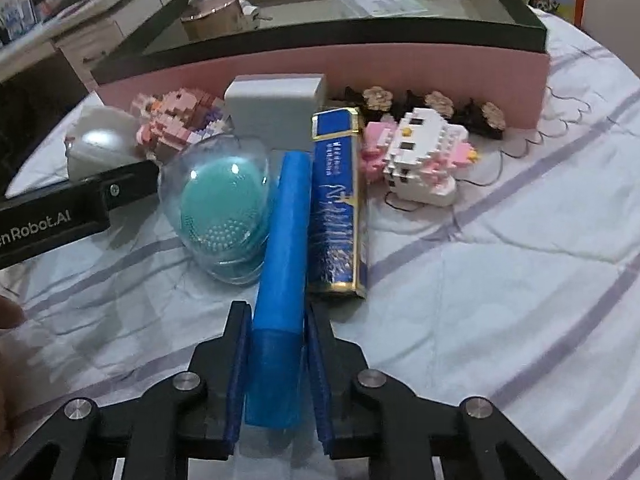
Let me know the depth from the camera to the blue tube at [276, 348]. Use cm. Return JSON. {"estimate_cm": 9.9}
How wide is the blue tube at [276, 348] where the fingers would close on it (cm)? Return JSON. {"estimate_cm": 1.4}
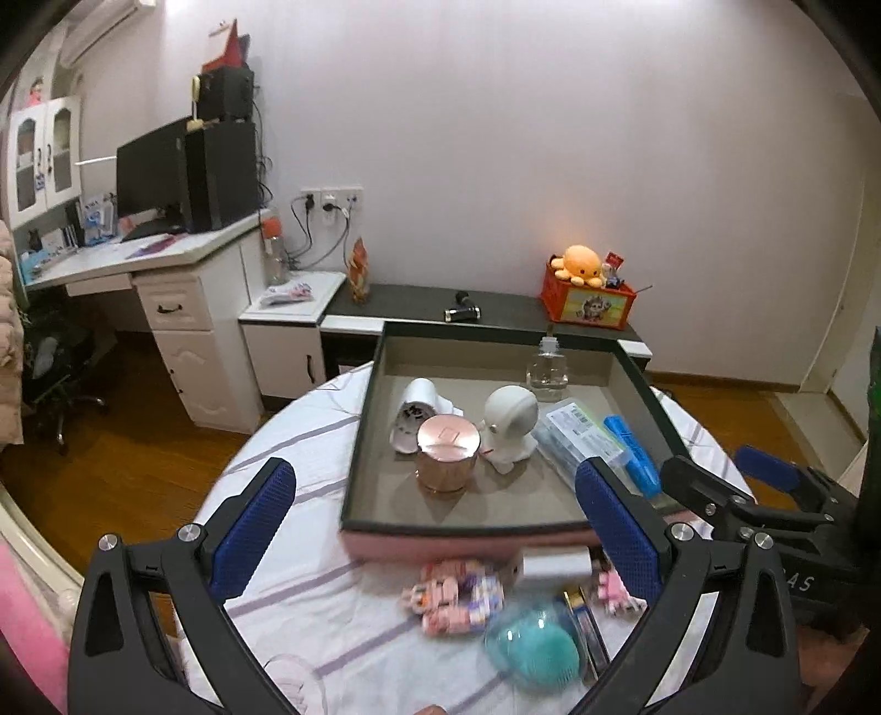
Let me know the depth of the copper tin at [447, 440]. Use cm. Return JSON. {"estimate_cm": 23.6}
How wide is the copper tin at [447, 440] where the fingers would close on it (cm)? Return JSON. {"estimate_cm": 4.1}
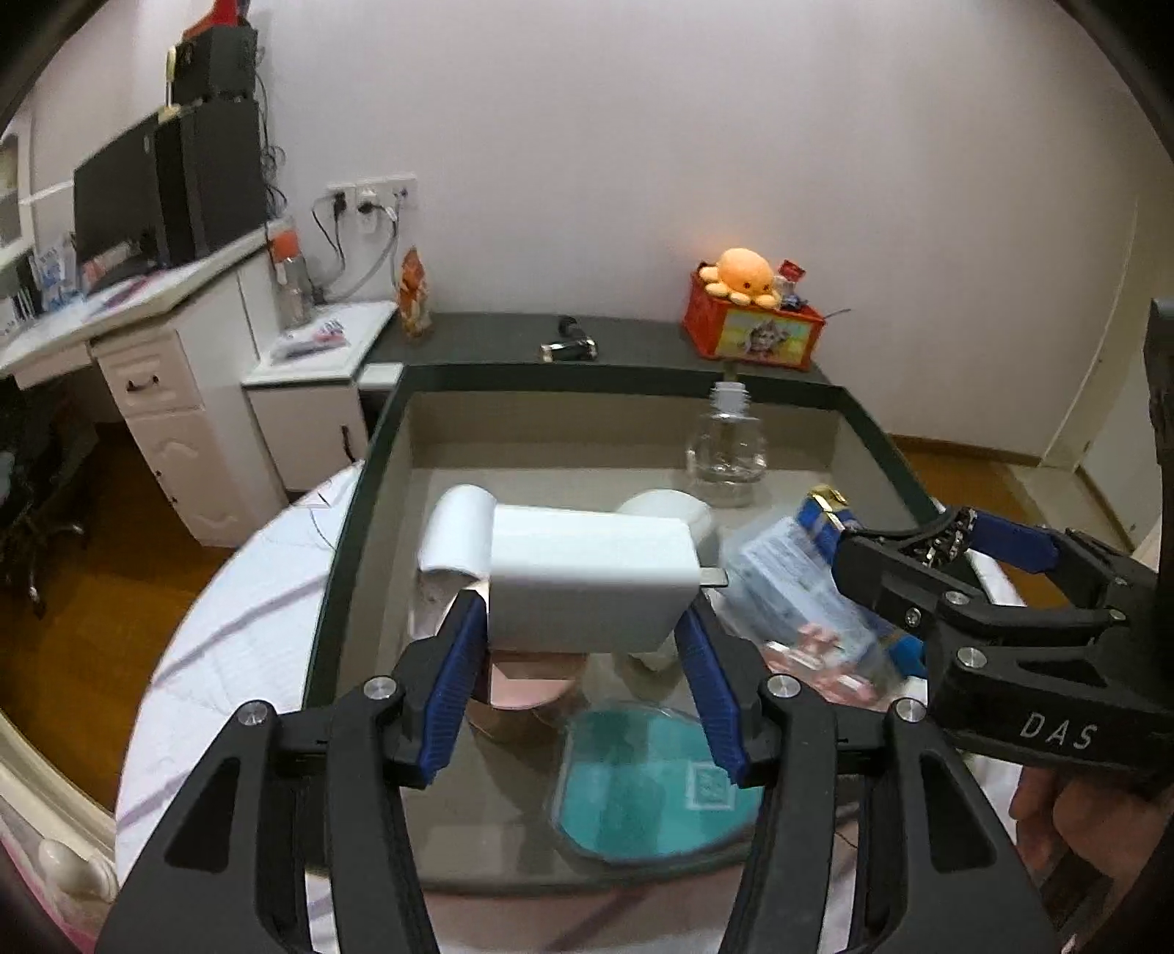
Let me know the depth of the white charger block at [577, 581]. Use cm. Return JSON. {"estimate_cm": 10.2}
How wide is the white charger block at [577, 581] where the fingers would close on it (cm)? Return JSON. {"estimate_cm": 5.0}
